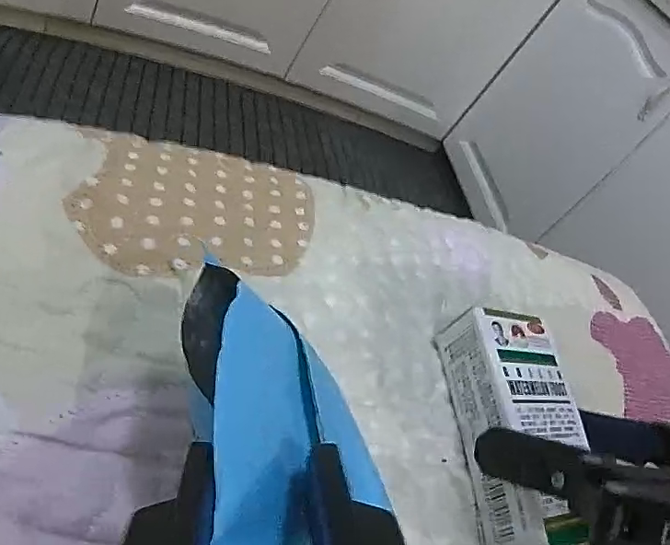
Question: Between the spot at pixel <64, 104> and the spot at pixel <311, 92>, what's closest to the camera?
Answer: spot at pixel <64, 104>

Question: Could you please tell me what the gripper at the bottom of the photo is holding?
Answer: A folded blue and black item

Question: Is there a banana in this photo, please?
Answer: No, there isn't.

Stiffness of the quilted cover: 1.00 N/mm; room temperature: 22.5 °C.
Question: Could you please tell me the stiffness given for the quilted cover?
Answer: The stiffness given for the quilted cover is 1.00 N/mm.

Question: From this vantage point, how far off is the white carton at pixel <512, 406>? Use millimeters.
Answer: 211

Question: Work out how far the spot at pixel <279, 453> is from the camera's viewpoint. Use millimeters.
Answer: 115

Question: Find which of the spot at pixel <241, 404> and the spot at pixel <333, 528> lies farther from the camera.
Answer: spot at pixel <241, 404>

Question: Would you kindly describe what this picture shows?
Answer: A gripper holds a folded blue and black item above a patterned, quilted surface, with a printed box and another dark gripper-like part to the right and pale cabinets behind.

